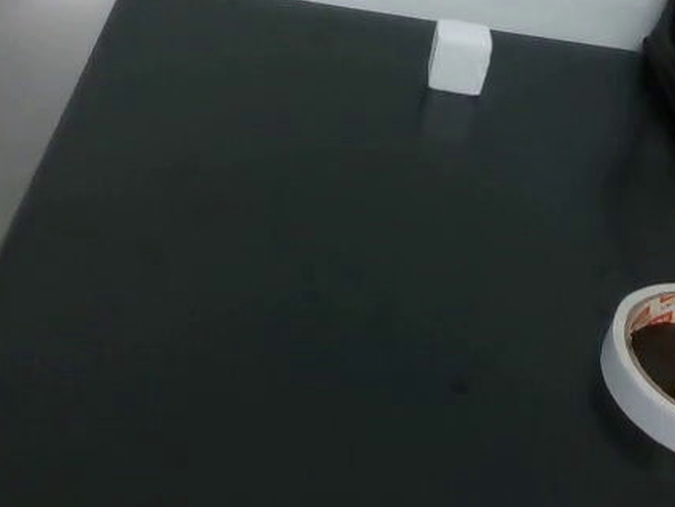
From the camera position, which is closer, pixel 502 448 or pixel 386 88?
pixel 502 448

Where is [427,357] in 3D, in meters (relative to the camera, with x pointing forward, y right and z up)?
(0.431, 0.040, -0.047)

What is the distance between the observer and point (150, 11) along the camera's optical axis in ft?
2.145

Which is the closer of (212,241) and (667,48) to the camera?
(212,241)

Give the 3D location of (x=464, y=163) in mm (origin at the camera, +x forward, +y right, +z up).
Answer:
(561, 74, 53)

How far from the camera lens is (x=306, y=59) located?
24.93 inches

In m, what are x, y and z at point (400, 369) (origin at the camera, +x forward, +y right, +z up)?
(0.423, 0.028, -0.051)

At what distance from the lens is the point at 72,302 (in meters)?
0.430

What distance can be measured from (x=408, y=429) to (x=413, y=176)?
18.8 centimetres

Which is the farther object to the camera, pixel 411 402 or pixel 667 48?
pixel 667 48

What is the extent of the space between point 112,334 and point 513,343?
0.593 ft

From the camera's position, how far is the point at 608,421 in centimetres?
41.6

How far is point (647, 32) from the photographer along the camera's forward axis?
72.6cm

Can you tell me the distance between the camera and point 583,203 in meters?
0.546

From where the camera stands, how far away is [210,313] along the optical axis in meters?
0.435

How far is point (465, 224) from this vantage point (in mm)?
515

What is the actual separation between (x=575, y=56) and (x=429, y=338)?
34.1 cm

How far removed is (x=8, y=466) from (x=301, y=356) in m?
0.125

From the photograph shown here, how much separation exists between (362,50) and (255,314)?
0.920ft

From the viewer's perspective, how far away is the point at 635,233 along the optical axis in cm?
53.1

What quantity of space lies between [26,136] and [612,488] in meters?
0.569
